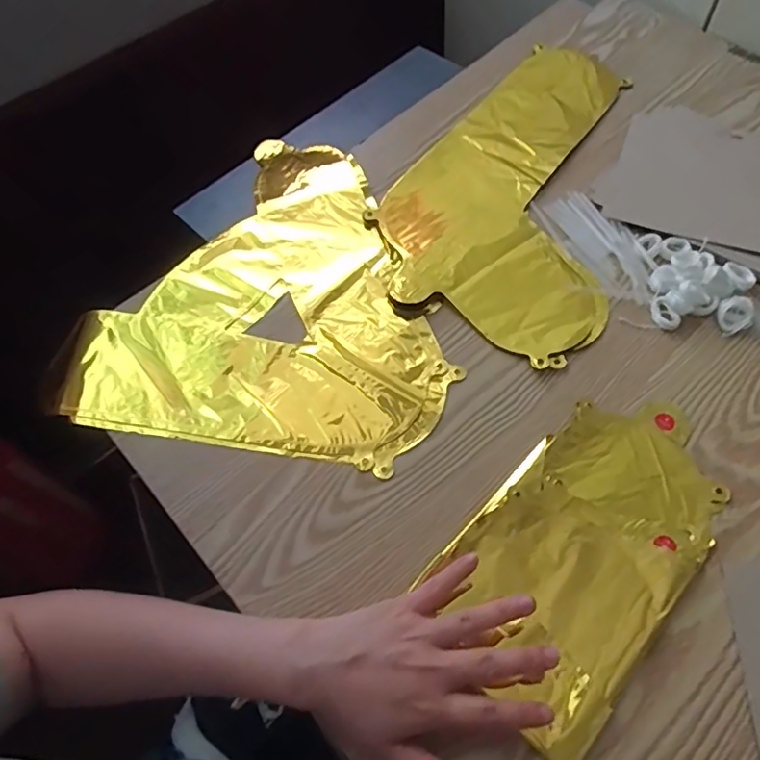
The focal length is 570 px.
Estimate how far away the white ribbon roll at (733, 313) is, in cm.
48.6
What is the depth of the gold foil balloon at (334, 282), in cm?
55.5
